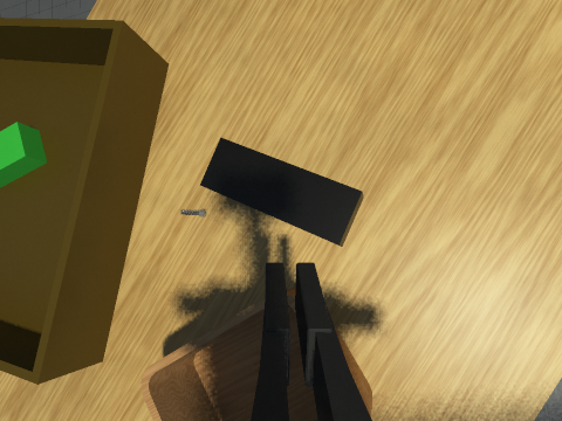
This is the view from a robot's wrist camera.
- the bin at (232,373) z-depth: 27.6 centimeters.
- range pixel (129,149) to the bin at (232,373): 18.2 centimeters.
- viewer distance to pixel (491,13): 26.9 centimeters.
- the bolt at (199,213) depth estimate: 29.5 centimeters.
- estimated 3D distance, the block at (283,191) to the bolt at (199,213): 7.3 centimeters.
